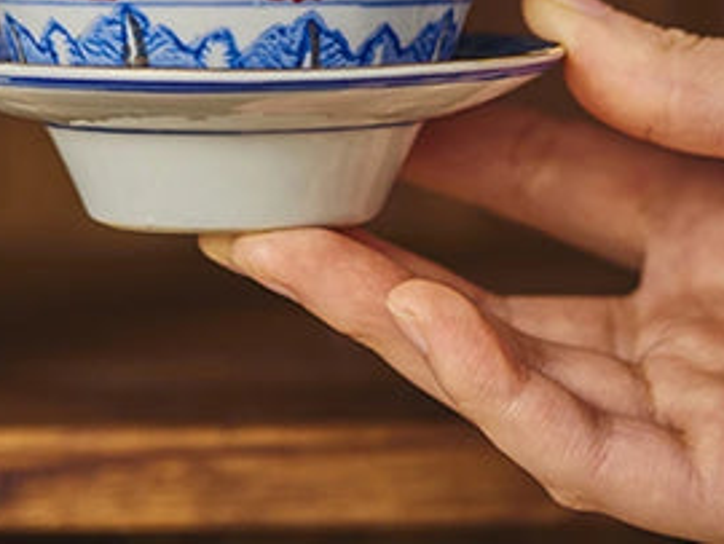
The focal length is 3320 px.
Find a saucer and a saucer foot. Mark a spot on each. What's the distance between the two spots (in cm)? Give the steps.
Saucer: pixel (231, 129), depth ~ 48.0 cm
Saucer foot: pixel (231, 175), depth ~ 48.6 cm
Difference in the image plane ~ 0.7 cm
Depth difference = 48.6 - 48.0 = 0.6 cm
Straight-line distance = sqrt(difference in the image plane**2 + depth difference**2) = sqrt(0.7**2 + 0.6**2) = 0.9 cm
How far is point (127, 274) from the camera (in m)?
0.682
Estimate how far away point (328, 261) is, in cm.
49.5
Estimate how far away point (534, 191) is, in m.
0.576
